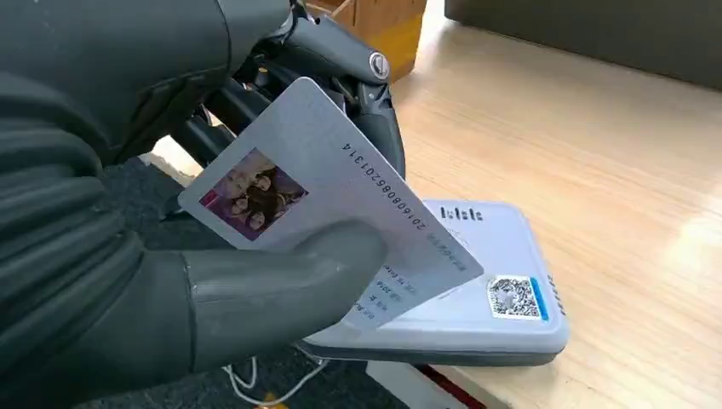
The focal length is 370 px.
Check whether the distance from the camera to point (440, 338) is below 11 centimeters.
no
